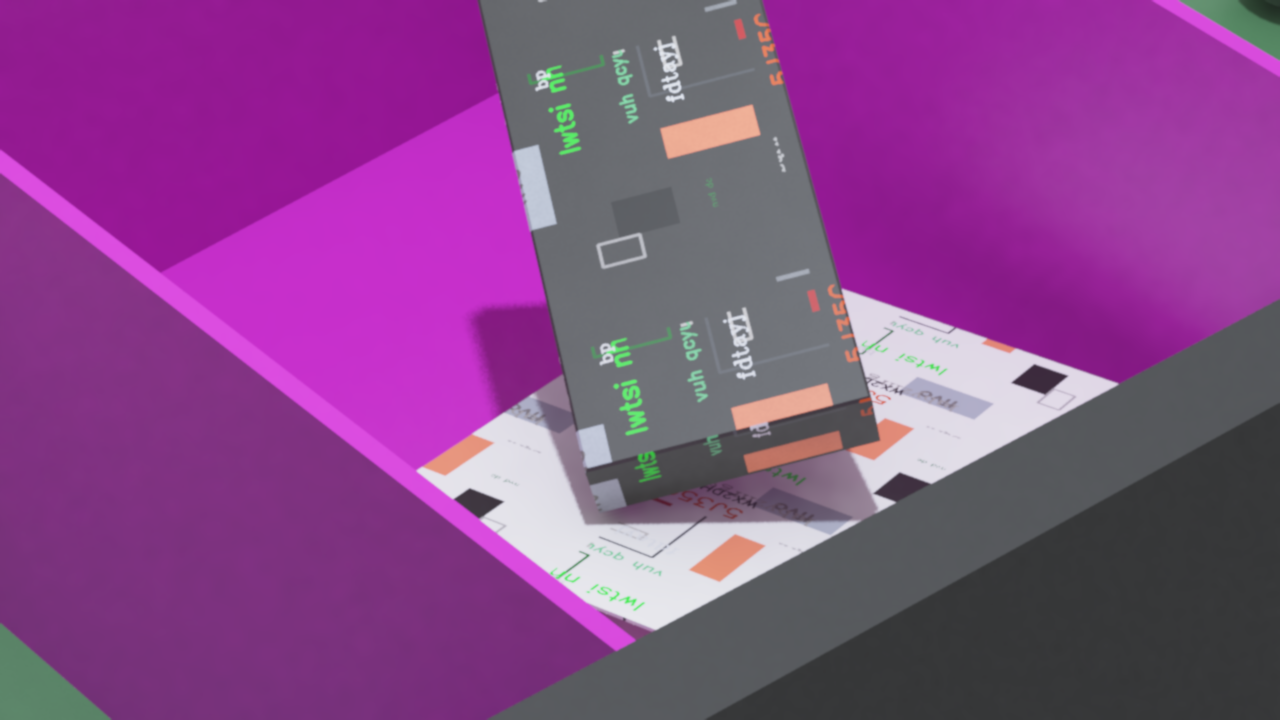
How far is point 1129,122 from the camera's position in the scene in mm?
1100

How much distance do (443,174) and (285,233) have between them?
6.1cm

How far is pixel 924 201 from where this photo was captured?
3.871 feet

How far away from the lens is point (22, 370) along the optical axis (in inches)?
39.88

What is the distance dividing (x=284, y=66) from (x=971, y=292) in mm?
226

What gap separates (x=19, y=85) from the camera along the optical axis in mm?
1111

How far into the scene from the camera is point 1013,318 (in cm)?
117.4

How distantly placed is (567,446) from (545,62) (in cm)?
10.7

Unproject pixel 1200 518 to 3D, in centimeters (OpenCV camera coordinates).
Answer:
(10.1, 2.8, 68.5)

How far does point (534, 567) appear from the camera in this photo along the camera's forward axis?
0.882 meters

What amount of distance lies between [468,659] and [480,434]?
14.9 centimetres

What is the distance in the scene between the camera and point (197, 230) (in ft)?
3.966

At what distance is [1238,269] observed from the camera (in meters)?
1.094

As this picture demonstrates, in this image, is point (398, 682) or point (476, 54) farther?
point (476, 54)

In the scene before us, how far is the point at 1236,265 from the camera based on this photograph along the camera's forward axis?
109.4 cm

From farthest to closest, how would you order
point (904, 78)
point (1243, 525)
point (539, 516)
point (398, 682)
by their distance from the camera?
1. point (904, 78)
2. point (539, 516)
3. point (398, 682)
4. point (1243, 525)

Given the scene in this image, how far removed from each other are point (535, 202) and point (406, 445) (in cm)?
14.0

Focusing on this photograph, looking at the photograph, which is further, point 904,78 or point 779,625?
point 904,78

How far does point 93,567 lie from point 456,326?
0.200m

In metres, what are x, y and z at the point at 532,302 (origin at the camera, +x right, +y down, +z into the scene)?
(-0.034, -0.018, 1.210)

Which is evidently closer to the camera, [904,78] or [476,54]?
[904,78]

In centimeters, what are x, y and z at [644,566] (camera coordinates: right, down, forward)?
(0.1, 5.4, 99.7)

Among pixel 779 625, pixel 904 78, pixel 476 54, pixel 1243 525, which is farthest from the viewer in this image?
pixel 476 54
